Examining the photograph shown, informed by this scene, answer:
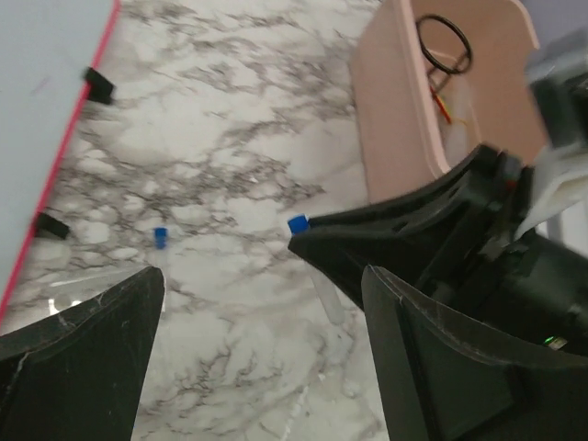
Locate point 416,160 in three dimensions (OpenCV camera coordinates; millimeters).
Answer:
(121, -60, 398)

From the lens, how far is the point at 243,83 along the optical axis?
0.49 m

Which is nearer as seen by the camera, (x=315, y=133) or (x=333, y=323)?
(x=333, y=323)

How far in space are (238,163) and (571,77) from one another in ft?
1.13

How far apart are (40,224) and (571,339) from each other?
360mm

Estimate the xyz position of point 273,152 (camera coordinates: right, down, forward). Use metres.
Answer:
(-0.025, -0.080, 0.470)

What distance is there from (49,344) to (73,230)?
32.2cm

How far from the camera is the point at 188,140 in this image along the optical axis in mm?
432

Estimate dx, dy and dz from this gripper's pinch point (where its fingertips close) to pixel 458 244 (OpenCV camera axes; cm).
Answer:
(8.4, -1.0, 2.8)

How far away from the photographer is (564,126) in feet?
0.49

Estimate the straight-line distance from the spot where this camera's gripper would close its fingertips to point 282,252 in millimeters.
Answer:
285

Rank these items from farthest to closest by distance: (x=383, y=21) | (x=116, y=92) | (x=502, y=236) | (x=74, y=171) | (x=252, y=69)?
(x=252, y=69) → (x=383, y=21) → (x=116, y=92) → (x=74, y=171) → (x=502, y=236)

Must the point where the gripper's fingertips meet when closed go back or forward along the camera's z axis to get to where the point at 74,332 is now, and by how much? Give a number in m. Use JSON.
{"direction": "back", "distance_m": 0.065}

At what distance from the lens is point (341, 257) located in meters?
0.23

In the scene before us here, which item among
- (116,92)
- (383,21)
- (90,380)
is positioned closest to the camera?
(90,380)

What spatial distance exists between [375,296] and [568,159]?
96 millimetres

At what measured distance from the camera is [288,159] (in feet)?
1.56

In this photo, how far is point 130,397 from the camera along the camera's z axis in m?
0.11

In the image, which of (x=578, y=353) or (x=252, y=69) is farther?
(x=252, y=69)

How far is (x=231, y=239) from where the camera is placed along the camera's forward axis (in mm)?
415

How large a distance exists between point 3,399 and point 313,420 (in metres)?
0.38

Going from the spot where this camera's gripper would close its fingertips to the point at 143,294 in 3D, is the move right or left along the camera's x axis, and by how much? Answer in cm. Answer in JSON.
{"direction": "left", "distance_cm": 3.7}

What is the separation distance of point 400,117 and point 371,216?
0.23 metres

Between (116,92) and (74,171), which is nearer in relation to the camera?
(74,171)

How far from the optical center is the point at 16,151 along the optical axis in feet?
1.02

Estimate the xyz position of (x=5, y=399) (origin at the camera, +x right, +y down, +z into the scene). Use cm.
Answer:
(-4.5, 2.8, 6.0)

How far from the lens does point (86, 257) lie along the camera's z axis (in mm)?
354
